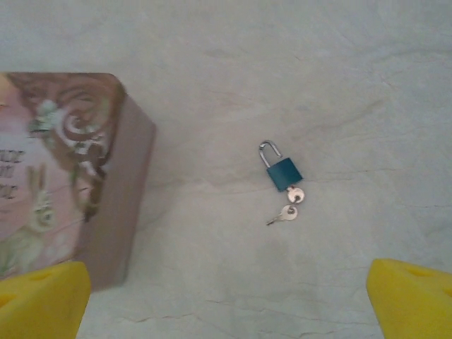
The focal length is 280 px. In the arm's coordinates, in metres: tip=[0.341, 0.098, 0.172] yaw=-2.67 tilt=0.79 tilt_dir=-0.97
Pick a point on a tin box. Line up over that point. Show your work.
Tin box: at (70, 176)
Where the gripper would land: (252, 268)
Error right in the image ≈ -0.126 m
Error up in the image ≈ 0.065 m
Image right, in the arm's axes = (cos(yaw), sin(yaw)) = (cos(-2.67), sin(-2.67)) = (-0.891, -0.454)
Image up, in the arm's axes = (-sin(yaw), cos(yaw)) = (0.454, -0.891)
Move = error right × image right + error up × image up = -0.126 × (-0.891, -0.454) + 0.065 × (0.454, -0.891) = (0.142, -0.001) m
Goal = tip + move = (0.341, 0.098) + (0.142, -0.001) = (0.483, 0.097) m
Distance to move = √(0.142² + (-0.001)²) = 0.142 m
Lined up before the move (within 0.02 m)? 0.142 ≥ 0.02, so no
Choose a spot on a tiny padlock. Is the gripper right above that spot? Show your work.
Tiny padlock: at (283, 172)
Where the gripper would land: (252, 268)
Error right in the image ≈ 0.033 m
Error up in the image ≈ 0.082 m
Image right, in the arm's axes = (cos(yaw), sin(yaw)) = (cos(-2.67), sin(-2.67)) = (-0.891, -0.454)
Image up, in the arm's axes = (-sin(yaw), cos(yaw)) = (0.454, -0.891)
Move = error right × image right + error up × image up = 0.033 × (-0.891, -0.454) + 0.082 × (0.454, -0.891) = (0.008, -0.088) m
Goal = tip + move = (0.341, 0.098) + (0.008, -0.088) = (0.349, 0.010) m
Distance to move = √(0.008² + (-0.088)²) = 0.088 m
Lined up (within 0.02 m)? 0.088 ≥ 0.02, so no
